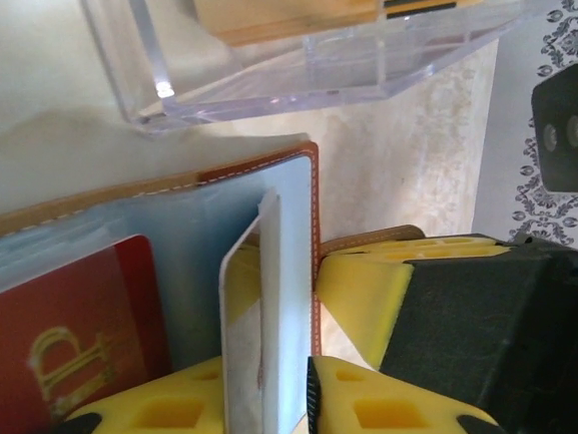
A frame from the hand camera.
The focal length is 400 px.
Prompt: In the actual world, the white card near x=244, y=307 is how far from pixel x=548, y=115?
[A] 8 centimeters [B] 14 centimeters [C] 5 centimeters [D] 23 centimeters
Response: B

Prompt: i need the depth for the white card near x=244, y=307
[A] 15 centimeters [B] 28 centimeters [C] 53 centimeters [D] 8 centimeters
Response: D

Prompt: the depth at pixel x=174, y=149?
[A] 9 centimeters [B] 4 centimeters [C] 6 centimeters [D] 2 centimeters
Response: A

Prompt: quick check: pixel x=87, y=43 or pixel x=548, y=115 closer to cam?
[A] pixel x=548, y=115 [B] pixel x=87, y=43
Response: B

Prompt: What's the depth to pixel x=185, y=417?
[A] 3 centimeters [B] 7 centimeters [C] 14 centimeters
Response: B

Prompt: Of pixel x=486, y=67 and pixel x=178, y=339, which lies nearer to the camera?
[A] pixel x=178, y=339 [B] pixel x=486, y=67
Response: A

